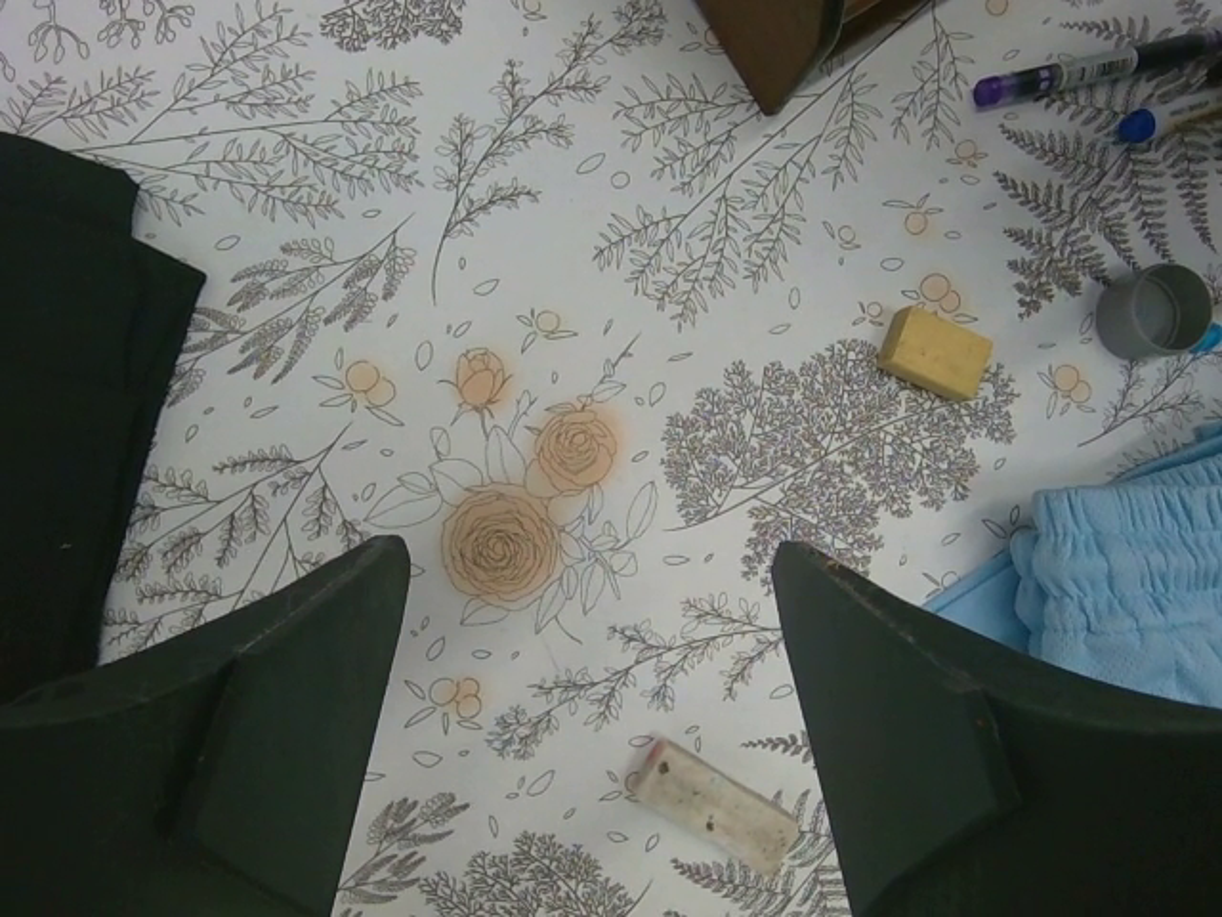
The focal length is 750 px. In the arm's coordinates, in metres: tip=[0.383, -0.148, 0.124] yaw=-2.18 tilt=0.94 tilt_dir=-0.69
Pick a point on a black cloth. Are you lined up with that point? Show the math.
Black cloth: at (96, 306)
Spot straight below the gripper: (557, 537)
Gap right in the picture: about -0.144 m
Gap up in the picture: about 0.070 m
Picture right, in the arm's axes = (cos(yaw), sin(yaw)) = (cos(-2.18), sin(-2.18)) = (-0.572, -0.820)
Picture up, in the arm's axes = (-sin(yaw), cos(yaw)) = (0.820, -0.572)
Move = gap right * picture right + gap up * picture up = -0.144 * (-0.572, -0.820) + 0.070 * (0.820, -0.572) = (0.140, 0.078) m
Goal = tip + move = (0.383, -0.148) + (0.140, 0.078) = (0.523, -0.070) m
Distance to move = sqrt(0.140^2 + 0.078^2) = 0.160 m
Lined up (within 0.02 m)? 0.160 >= 0.02, so no
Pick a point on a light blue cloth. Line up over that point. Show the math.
Light blue cloth: at (1110, 591)
Spot straight below the gripper: (557, 537)
Gap right in the picture: about 0.166 m
Gap up in the picture: about -0.015 m
Picture right, in the arm's axes = (cos(yaw), sin(yaw)) = (cos(-2.18), sin(-2.18)) = (-0.572, -0.820)
Picture up, in the arm's axes = (-sin(yaw), cos(yaw)) = (0.820, -0.572)
Move = gap right * picture right + gap up * picture up = 0.166 * (-0.572, -0.820) + (-0.015) * (0.820, -0.572) = (-0.107, -0.128) m
Goal = tip + move = (0.383, -0.148) + (-0.107, -0.128) = (0.276, -0.276) m
Distance to move = sqrt((-0.107)^2 + (-0.128)^2) = 0.167 m
Lined up already (within 0.02 m)? 0.167 >= 0.02, so no
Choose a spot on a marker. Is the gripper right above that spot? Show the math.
Marker: at (1173, 52)
Spot straight below the gripper: (557, 537)
Gap right in the picture: about 0.220 m
Gap up in the picture: about 0.176 m
Picture right, in the arm's axes = (cos(yaw), sin(yaw)) = (cos(-2.18), sin(-2.18)) = (-0.572, -0.820)
Picture up, in the arm's axes = (-sin(yaw), cos(yaw)) = (0.820, -0.572)
Move = gap right * picture right + gap up * picture up = 0.220 * (-0.572, -0.820) + 0.176 * (0.820, -0.572) = (0.018, -0.281) m
Goal = tip + move = (0.383, -0.148) + (0.018, -0.281) = (0.401, -0.429) m
Distance to move = sqrt(0.018^2 + (-0.281)^2) = 0.282 m
Lined up (within 0.02 m)? 0.282 >= 0.02, so no
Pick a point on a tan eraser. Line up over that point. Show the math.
Tan eraser: at (930, 352)
Spot straight below the gripper: (557, 537)
Gap right in the picture: about 0.125 m
Gap up in the picture: about 0.063 m
Picture right, in the arm's axes = (cos(yaw), sin(yaw)) = (cos(-2.18), sin(-2.18)) = (-0.572, -0.820)
Picture up, in the arm's axes = (-sin(yaw), cos(yaw)) = (0.820, -0.572)
Move = gap right * picture right + gap up * picture up = 0.125 * (-0.572, -0.820) + 0.063 * (0.820, -0.572) = (-0.020, -0.139) m
Goal = tip + move = (0.383, -0.148) + (-0.020, -0.139) = (0.363, -0.287) m
Distance to move = sqrt((-0.020)^2 + (-0.139)^2) = 0.140 m
Lined up already (within 0.02 m)? 0.140 >= 0.02, so no
